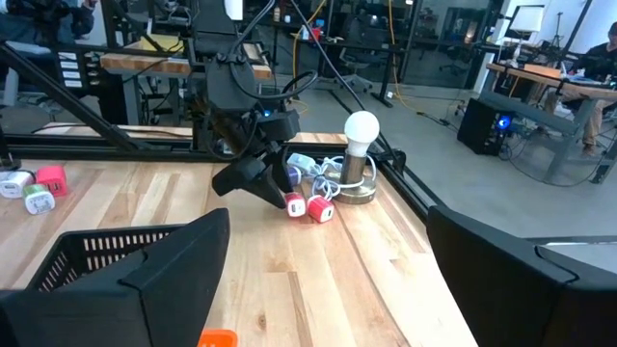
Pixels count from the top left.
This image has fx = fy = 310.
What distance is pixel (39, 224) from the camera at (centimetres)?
The depth is 41.9 cm.

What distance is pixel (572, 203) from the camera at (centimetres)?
The depth is 258.5 cm.

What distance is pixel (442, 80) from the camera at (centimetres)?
The depth is 479.3 cm.

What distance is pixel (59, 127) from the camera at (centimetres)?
The depth is 69.6 cm.

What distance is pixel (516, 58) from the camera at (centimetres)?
The depth is 316.9 cm.

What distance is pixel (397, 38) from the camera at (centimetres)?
The depth is 435.3 cm.

